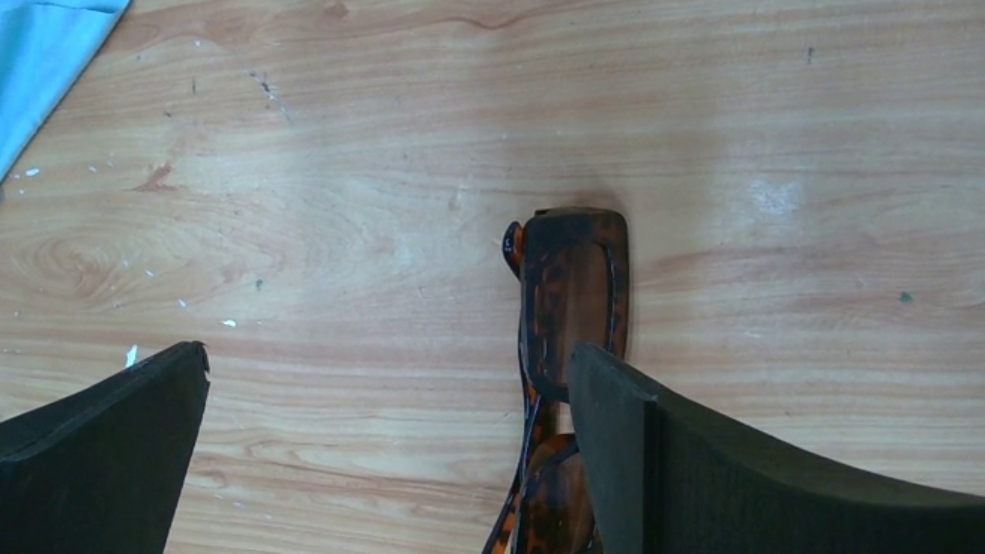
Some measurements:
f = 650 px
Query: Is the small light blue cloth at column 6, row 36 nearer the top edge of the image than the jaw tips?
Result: yes
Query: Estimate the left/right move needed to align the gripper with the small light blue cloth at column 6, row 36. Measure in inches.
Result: 6.8 inches to the left
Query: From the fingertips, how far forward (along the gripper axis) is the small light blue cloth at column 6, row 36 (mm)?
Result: 180 millimetres
